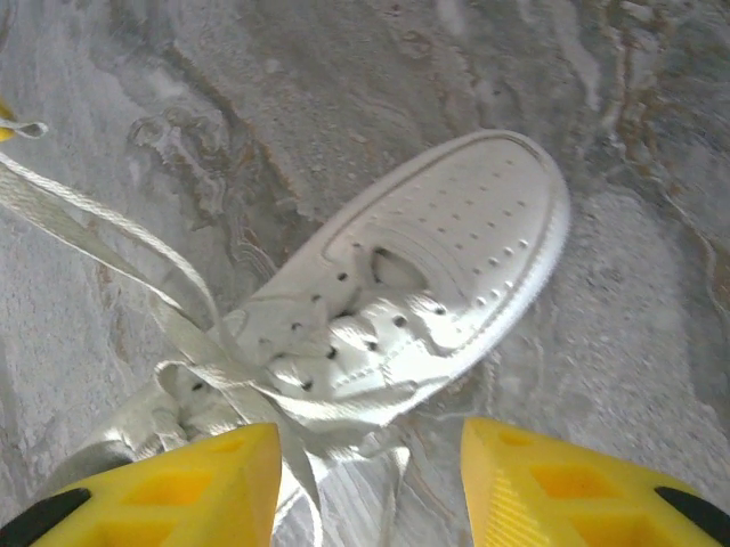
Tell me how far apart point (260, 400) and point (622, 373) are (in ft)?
0.52

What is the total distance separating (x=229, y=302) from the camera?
0.26 meters

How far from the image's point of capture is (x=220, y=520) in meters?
0.06

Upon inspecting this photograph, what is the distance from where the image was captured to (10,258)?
0.31 metres

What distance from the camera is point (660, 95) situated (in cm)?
21.6

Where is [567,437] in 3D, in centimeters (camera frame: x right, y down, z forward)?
(9.0, 7.3, 19.7)

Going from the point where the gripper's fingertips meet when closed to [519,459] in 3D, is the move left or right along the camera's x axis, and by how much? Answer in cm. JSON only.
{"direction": "right", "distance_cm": 2.4}

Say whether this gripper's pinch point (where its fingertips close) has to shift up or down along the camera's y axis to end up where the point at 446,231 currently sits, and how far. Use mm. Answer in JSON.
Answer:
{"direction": "up", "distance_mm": 51}

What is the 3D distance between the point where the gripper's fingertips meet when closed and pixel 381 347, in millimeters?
64

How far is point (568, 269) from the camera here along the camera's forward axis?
0.21 meters

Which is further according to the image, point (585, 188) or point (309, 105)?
point (309, 105)

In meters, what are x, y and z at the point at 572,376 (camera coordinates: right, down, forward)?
(0.094, 0.047, 0.202)

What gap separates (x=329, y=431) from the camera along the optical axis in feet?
0.52

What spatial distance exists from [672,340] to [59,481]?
0.825 feet

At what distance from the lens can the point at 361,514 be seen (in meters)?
0.21

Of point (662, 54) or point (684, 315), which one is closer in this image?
point (684, 315)

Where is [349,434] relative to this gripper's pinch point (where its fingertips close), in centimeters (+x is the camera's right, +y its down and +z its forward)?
(-0.7, 2.4, 7.0)

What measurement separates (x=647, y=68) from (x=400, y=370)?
0.647 feet

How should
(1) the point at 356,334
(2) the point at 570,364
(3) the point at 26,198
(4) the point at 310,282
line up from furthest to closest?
(2) the point at 570,364
(4) the point at 310,282
(1) the point at 356,334
(3) the point at 26,198

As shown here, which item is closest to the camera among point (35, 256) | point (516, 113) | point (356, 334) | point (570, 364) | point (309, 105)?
point (356, 334)

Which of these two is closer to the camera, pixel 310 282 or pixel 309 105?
pixel 310 282

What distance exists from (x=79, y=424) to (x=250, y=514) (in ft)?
0.84

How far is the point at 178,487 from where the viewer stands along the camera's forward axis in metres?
0.07

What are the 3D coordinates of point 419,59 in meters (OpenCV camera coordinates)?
(0.031, -0.124, 0.257)

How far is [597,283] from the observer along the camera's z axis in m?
0.21

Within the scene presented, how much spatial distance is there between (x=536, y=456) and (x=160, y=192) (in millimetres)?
283

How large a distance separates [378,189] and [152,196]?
178 mm
